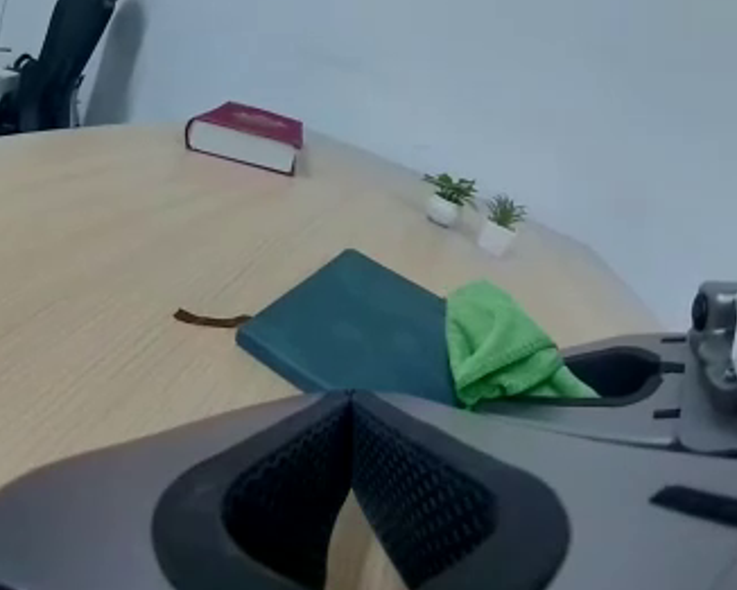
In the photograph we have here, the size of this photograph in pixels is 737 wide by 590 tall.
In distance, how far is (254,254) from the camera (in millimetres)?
288

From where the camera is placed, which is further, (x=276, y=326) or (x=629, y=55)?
(x=629, y=55)

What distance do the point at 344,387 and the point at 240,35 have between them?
1208mm

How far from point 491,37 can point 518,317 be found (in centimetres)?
93.5

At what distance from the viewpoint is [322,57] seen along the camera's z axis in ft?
2.837

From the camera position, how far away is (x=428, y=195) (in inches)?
27.41

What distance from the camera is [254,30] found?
0.863 meters

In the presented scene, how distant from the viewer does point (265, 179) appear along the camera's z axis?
0.442 metres

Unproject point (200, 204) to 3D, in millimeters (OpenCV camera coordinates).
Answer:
(-175, -89, 321)

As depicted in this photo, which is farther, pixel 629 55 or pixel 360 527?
pixel 629 55

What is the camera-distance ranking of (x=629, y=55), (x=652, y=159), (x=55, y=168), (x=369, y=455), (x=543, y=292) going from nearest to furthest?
(x=369, y=455)
(x=55, y=168)
(x=543, y=292)
(x=629, y=55)
(x=652, y=159)

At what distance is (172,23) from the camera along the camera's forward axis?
89.5 cm

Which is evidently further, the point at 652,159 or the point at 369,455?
the point at 652,159

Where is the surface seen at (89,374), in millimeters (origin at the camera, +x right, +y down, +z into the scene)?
(-138, 46, 145)

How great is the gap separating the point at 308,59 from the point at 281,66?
9.9cm

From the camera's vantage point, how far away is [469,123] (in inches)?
34.03

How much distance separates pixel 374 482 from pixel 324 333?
124 mm

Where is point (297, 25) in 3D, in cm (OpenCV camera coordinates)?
(-21.6, -82.4, 83.2)

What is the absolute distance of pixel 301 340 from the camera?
0.205m

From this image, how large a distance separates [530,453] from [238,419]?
76 millimetres

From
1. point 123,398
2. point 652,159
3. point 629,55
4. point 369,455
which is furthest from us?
point 652,159

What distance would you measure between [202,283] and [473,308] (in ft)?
0.602

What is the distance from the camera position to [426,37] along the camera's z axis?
77.8cm
